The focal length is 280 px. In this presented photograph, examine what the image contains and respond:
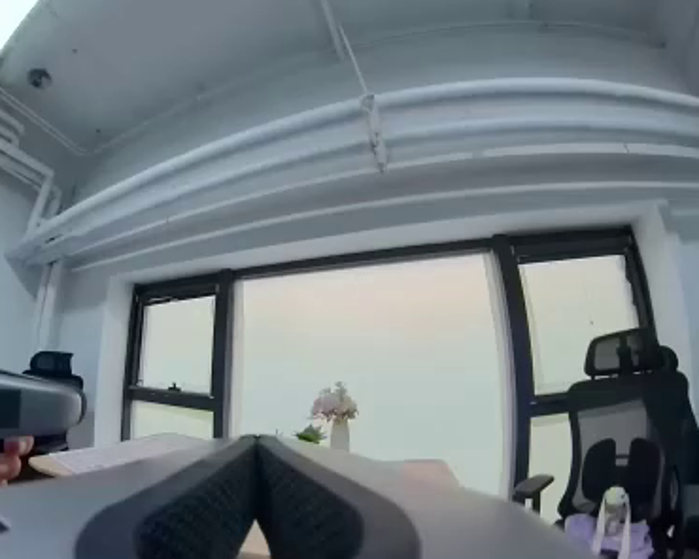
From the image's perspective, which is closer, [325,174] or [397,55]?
[325,174]

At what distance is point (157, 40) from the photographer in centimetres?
136.6

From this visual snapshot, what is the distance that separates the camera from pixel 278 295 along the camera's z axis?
1.829 m

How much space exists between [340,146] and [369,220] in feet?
1.345

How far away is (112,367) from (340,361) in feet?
5.700

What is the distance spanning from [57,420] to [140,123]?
2958 millimetres

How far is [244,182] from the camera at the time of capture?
1.300 meters

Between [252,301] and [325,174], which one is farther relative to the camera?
[252,301]

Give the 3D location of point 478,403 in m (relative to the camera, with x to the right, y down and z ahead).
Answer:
(0.719, 0.639, 1.478)

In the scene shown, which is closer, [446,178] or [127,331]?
[446,178]

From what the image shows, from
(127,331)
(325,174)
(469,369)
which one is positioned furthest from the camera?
(127,331)

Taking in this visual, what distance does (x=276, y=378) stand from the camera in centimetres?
166.1

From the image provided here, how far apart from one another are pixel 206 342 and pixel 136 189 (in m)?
1.128

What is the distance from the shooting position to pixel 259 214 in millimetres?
1601

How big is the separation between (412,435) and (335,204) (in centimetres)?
130.9

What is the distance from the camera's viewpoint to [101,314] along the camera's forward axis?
1.612 meters

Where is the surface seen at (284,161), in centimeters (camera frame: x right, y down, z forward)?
(-28.0, -55.4, 125.9)

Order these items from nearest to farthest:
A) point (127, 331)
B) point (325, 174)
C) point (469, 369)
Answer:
point (325, 174) < point (469, 369) < point (127, 331)

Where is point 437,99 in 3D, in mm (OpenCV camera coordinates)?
(357, -664, 1013)

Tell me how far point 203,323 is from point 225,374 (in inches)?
17.68

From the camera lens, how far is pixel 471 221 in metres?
1.474

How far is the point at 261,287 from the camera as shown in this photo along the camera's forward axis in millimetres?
1865

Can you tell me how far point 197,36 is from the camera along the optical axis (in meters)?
1.459
